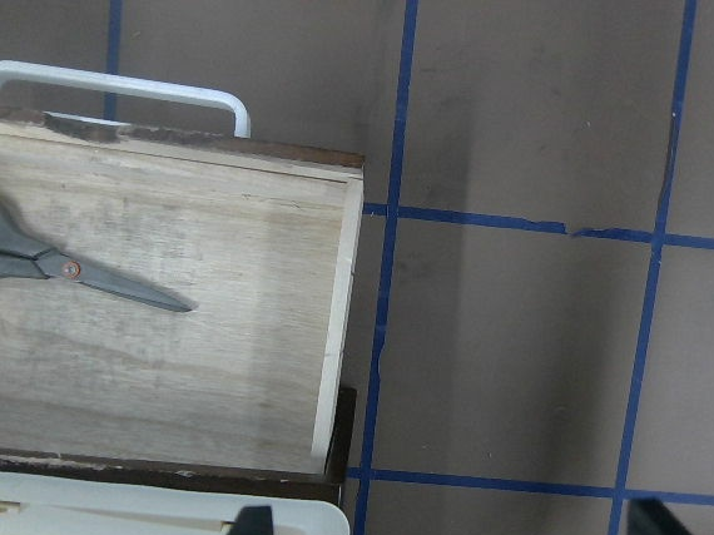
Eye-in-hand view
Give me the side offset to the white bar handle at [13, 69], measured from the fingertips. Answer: Left 0.25 m
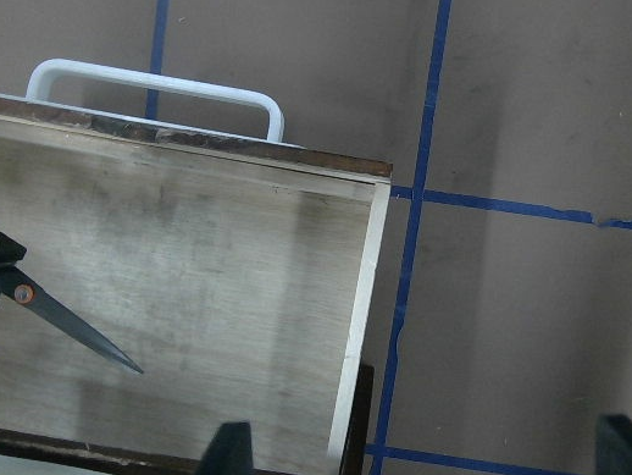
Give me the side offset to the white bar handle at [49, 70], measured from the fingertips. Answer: Left 0.22 m
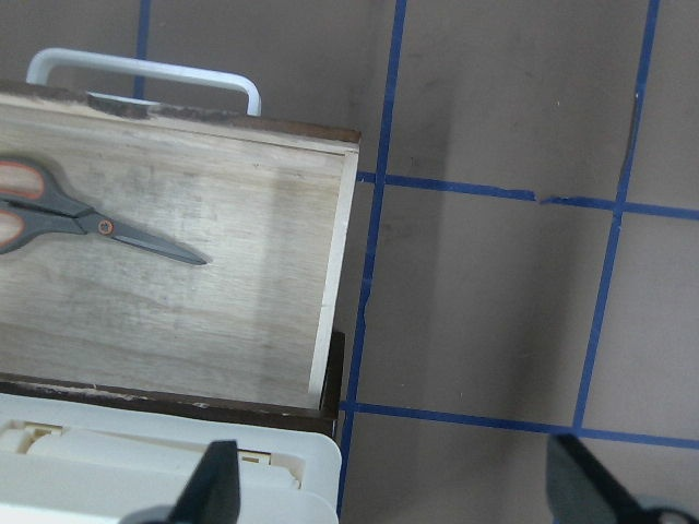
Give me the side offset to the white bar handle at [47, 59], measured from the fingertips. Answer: Left 0.23 m
